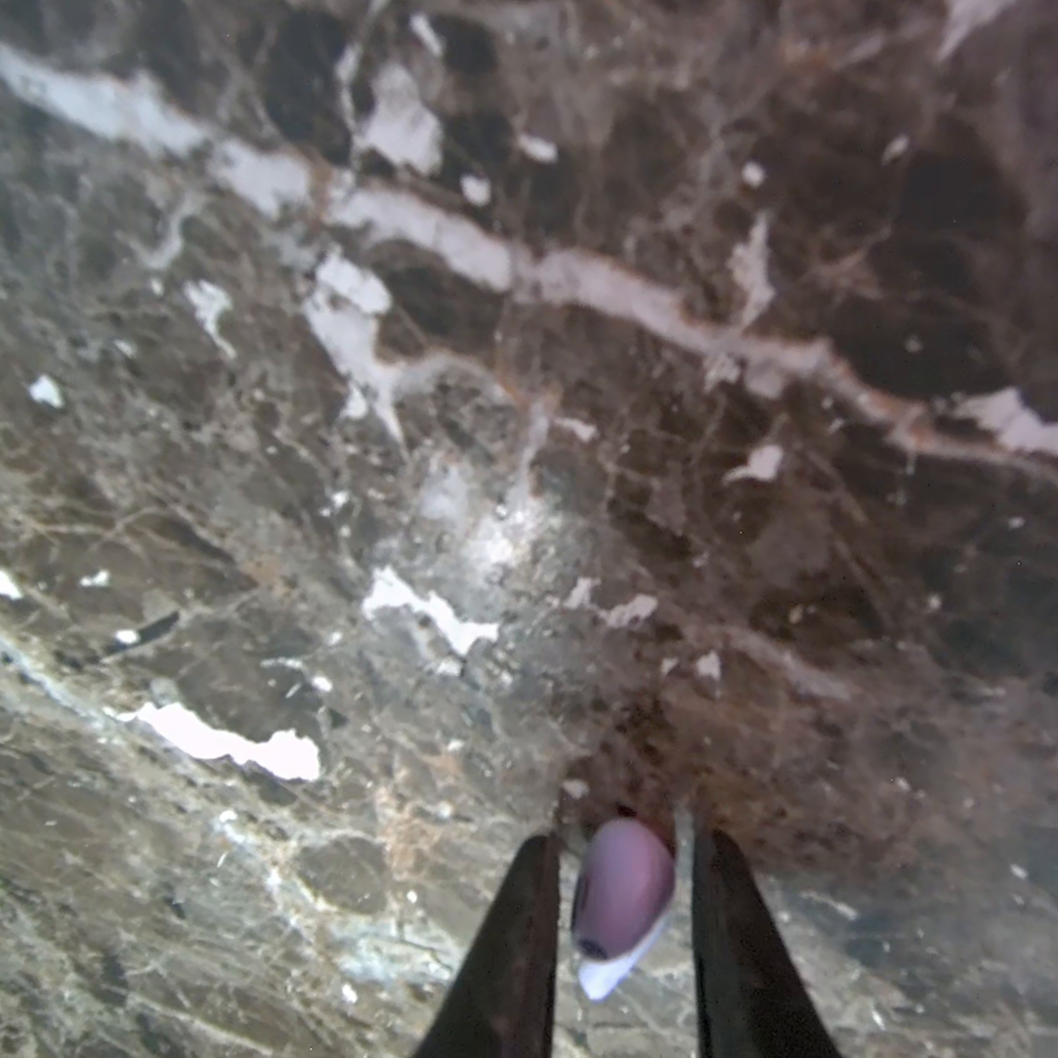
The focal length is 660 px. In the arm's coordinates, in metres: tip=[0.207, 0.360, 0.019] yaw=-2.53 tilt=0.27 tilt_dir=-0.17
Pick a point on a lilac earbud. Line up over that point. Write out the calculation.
Lilac earbud: pixel (624, 884)
Spot straight below the gripper: (613, 869)
Offset right in the image ≈ 0.002 m
Offset up in the image ≈ 0.001 m
Image right, in the arm's axes = (cos(yaw), sin(yaw)) = (cos(-2.53), sin(-2.53)) = (-0.819, -0.574)
Image up, in the arm's axes = (-sin(yaw), cos(yaw)) = (0.574, -0.819)
Move = offset right × image right + offset up × image up = 0.002 × (-0.819, -0.574) + 0.001 × (0.574, -0.819) = (-0.001, -0.002) m
New position = tip + move = (0.207, 0.360) + (-0.001, -0.002) = (0.206, 0.358) m
Distance to move = √((-0.001)² + (-0.002)²) = 0.002 m
Lined up to begin with (within 0.02 m)? 0.002 < 0.02, so yes
